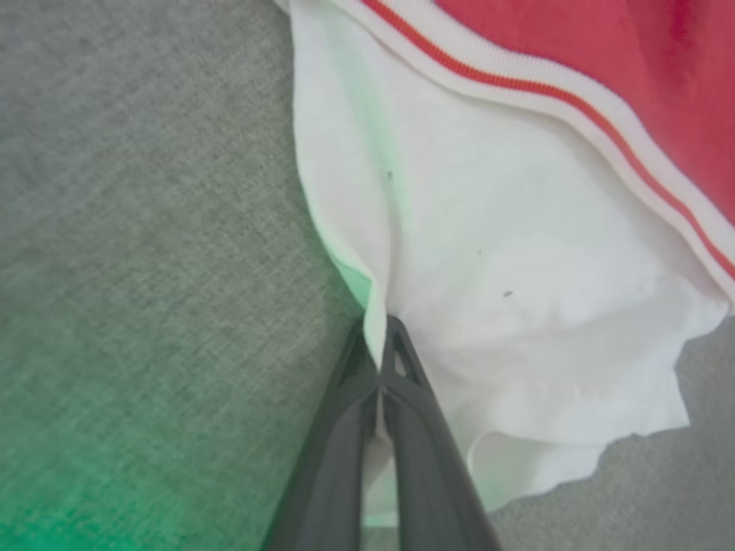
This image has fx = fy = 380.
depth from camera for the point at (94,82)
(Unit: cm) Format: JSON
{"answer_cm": 6}
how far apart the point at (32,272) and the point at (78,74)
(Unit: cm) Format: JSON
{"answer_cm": 3}
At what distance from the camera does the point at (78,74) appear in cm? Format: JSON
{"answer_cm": 6}
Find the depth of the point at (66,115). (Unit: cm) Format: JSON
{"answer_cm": 6}
